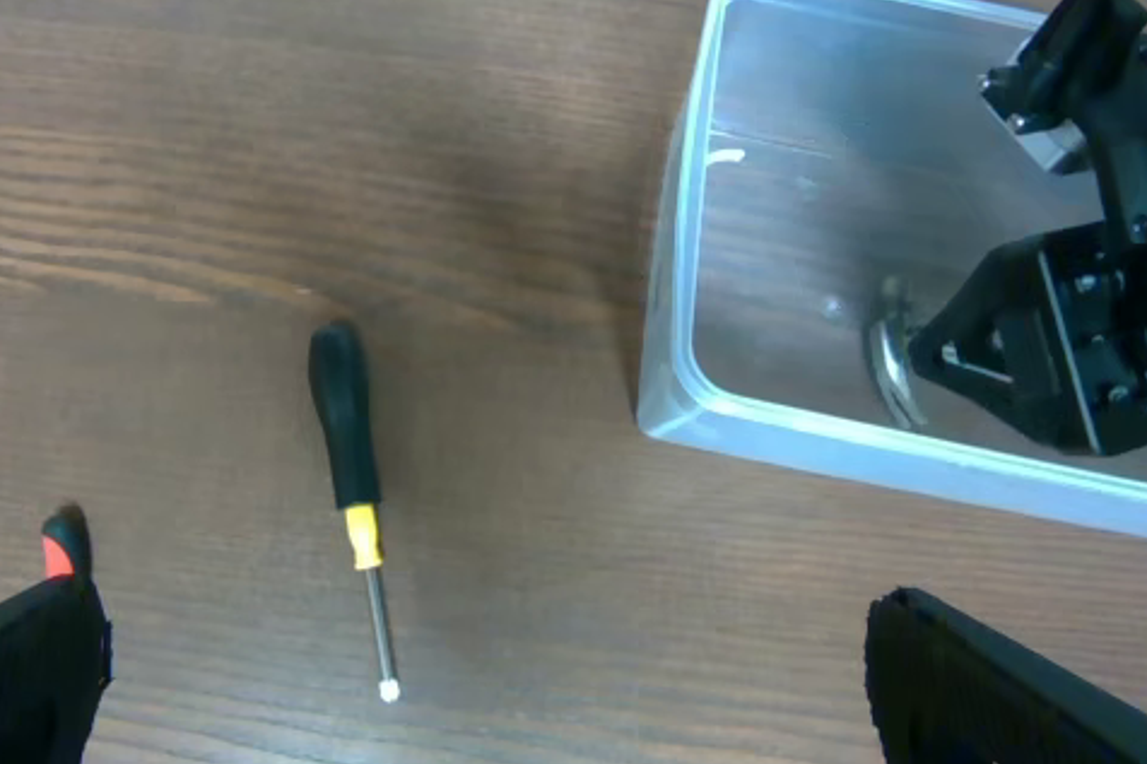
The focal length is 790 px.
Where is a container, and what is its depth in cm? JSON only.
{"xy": [851, 177], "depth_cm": 38.5}
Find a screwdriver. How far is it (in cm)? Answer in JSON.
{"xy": [336, 360], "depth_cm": 32.7}
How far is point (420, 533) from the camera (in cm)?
32.0
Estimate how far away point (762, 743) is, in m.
0.304
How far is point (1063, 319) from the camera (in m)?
0.218
